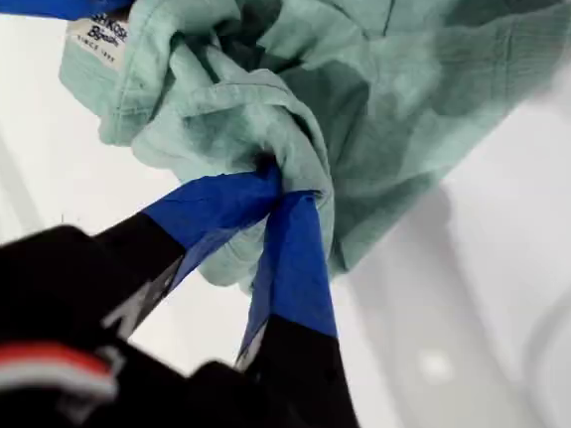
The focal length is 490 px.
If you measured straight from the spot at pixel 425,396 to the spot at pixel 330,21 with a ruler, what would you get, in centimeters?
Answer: 19.0 centimeters
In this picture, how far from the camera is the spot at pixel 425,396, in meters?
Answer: 0.253 meters
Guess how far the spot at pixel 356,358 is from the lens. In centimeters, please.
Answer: 27.0 centimeters
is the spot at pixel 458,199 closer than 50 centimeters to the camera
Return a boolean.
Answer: True
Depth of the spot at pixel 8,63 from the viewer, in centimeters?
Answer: 42.2 centimeters
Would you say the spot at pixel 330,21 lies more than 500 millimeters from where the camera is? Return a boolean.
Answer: False
